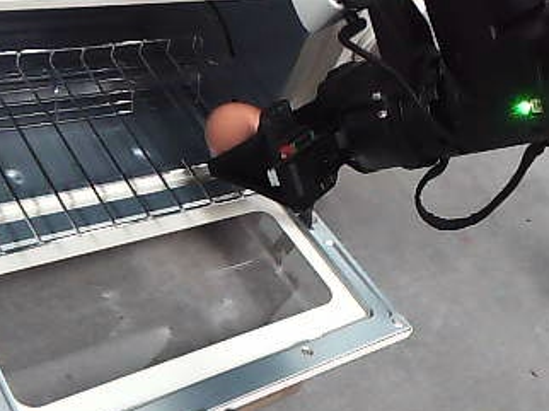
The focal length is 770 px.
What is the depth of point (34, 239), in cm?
47.4
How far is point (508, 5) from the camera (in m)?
0.359
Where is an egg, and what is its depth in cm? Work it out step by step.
Position in the image: (234, 125)
Opposite edges: (205, 138), (259, 109)
Apparent size = √((259 - 205)² + (138 - 109)²) = 61 px
True size ≈ 4.2 cm
Depth = focal length · true size / apparent size = 770 · 4.2 / 61 = 53.0 cm
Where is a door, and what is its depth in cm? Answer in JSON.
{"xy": [156, 399], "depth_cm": 42.2}
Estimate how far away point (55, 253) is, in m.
0.476
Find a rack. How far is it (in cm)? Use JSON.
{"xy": [36, 125], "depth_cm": 56.7}
